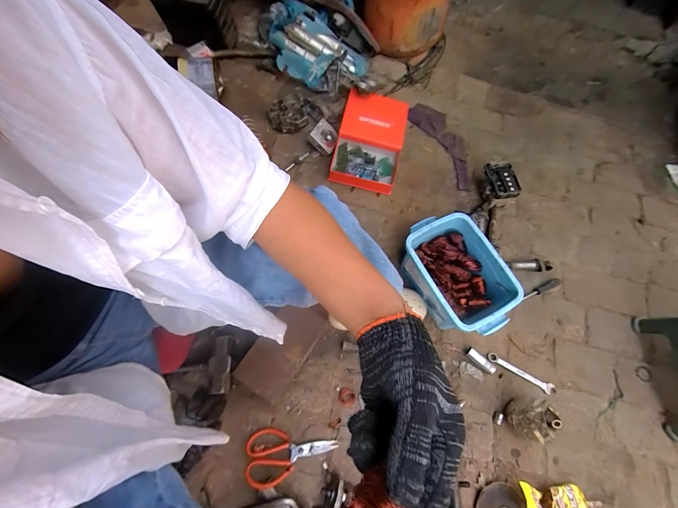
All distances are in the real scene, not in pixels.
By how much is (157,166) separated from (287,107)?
92.8 cm

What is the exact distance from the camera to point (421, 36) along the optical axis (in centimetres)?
106.2

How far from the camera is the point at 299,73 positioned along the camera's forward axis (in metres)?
1.085

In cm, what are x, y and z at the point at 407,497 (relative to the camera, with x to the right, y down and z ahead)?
(4.0, 14.2, 17.6)

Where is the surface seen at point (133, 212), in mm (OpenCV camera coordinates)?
(-140, -28, 207)

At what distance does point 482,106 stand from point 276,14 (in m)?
0.840

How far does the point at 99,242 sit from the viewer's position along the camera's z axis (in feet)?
0.679

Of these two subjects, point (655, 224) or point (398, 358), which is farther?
point (655, 224)

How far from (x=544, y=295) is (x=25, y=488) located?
3.369ft

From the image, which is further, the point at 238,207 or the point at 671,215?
the point at 671,215

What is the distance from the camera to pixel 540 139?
109.3 centimetres

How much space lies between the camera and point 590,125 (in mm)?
1107

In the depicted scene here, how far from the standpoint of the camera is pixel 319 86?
1.104 metres

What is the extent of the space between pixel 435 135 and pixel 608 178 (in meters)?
0.588

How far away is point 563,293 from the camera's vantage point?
0.857 metres

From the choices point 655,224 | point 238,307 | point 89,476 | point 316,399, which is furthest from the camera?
point 655,224

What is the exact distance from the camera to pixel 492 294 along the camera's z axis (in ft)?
2.527

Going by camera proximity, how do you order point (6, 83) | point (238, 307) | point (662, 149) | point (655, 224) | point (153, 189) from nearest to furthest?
point (6, 83) < point (153, 189) < point (238, 307) < point (655, 224) < point (662, 149)

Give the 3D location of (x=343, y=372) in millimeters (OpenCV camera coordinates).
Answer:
(12, 298, 759)

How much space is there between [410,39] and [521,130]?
1.719 ft

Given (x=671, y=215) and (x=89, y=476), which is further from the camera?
(x=671, y=215)

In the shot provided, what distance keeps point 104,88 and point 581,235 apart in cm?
117.6

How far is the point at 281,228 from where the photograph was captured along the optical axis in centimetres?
30.9
